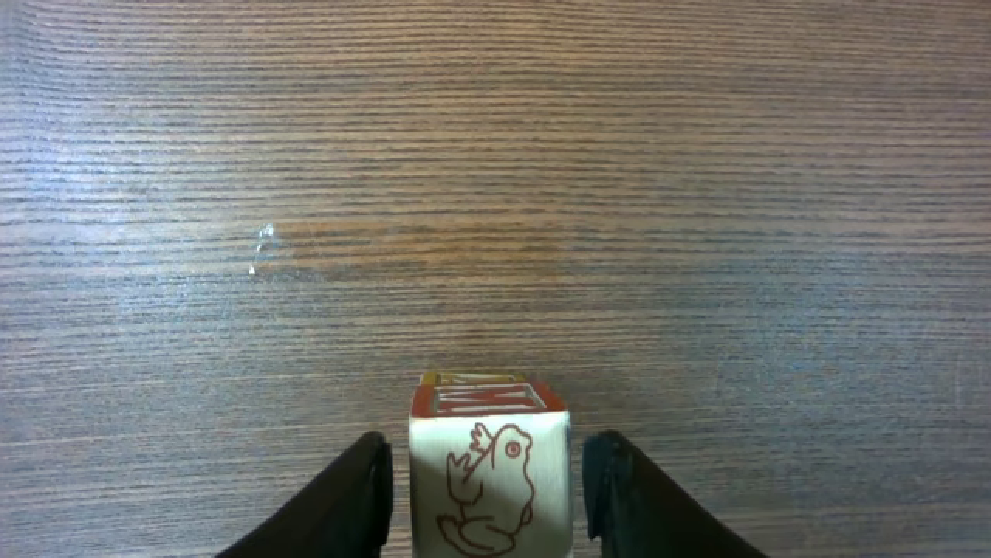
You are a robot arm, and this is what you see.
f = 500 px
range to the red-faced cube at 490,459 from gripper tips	6 millimetres
